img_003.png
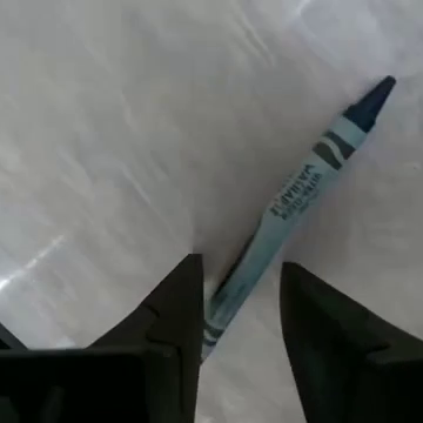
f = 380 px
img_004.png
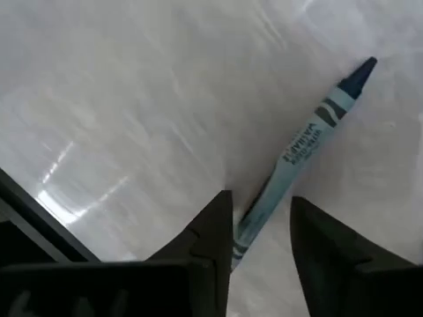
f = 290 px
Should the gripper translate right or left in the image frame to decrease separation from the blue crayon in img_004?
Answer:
Right.
